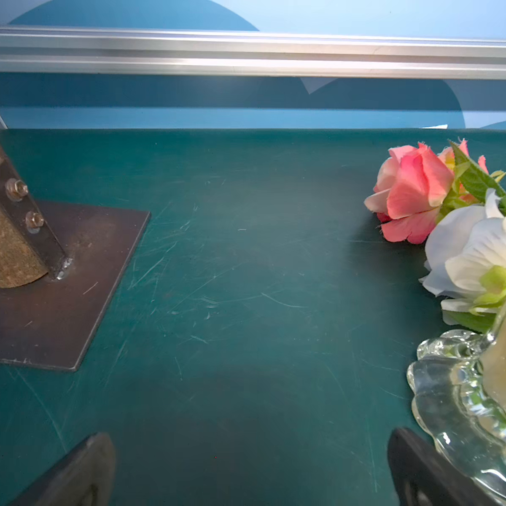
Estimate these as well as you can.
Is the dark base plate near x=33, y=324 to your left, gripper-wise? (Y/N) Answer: Y
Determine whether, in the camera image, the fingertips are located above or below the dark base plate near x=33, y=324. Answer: below
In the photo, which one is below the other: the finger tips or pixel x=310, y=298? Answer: the finger tips
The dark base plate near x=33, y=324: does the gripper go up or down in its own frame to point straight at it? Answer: down
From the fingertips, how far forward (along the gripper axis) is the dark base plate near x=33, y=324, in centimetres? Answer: about 8.5 centimetres
